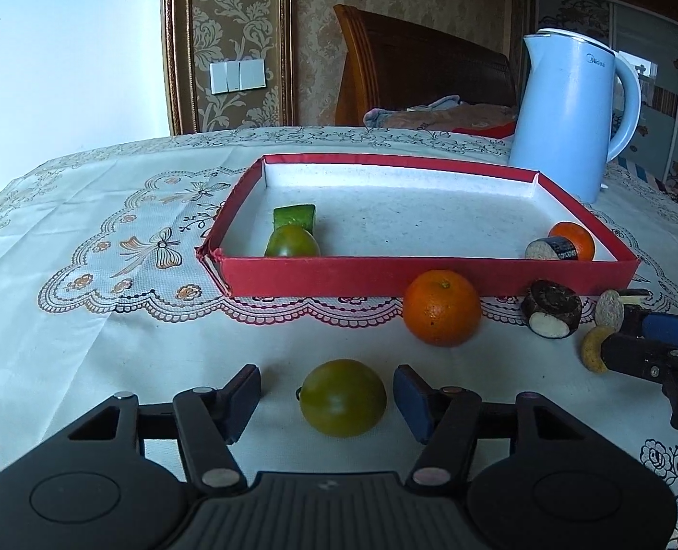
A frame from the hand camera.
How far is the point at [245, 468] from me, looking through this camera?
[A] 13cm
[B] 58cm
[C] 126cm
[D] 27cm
[A] 13cm
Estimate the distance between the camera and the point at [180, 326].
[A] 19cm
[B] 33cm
[A] 19cm
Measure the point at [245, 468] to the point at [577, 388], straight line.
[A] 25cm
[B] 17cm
[B] 17cm
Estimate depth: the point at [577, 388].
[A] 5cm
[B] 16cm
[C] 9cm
[B] 16cm
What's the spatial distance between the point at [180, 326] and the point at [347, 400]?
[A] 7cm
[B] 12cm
[B] 12cm
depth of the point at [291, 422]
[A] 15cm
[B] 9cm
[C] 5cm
[A] 15cm
